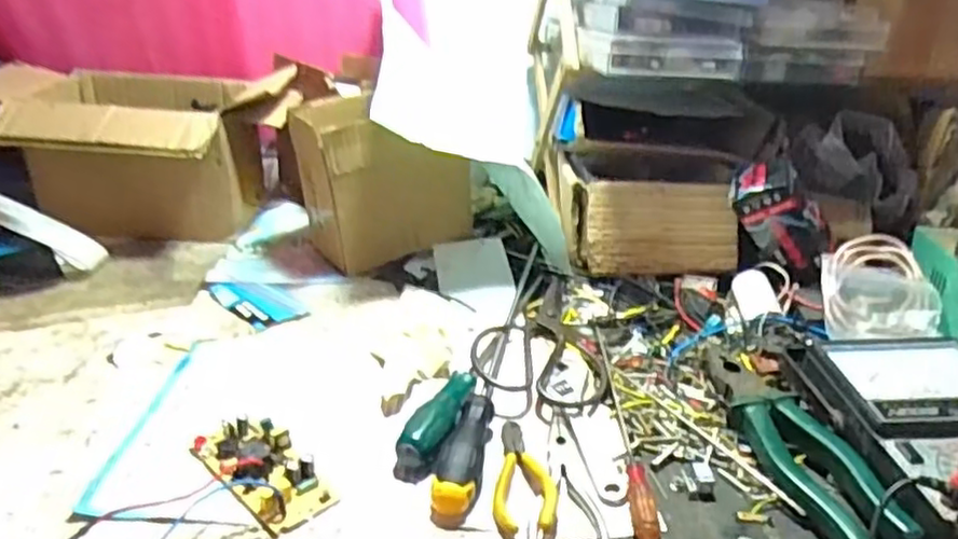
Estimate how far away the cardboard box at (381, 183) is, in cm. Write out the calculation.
Edges: (299, 183), (471, 183)
True size parallel to the image plane ≈ 16.9 cm
Size in pixels = 471 − 299 = 172 px
Focal length ≈ 730 px
Distance from the camera = focal length × true size ÷ size in pixels = 730 × 16.9 ÷ 172 = 71.7 cm
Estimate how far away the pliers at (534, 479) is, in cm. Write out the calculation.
Edges: (514, 421), (506, 538)
True size parallel to the image plane ≈ 7.6 cm
Size in pixels = √((514 − 506)² + (538 − 421)²) = 117 px
Distance from the camera = focal length × true size ÷ size in pixels = 730 × 7.6 ÷ 117 = 47.4 cm
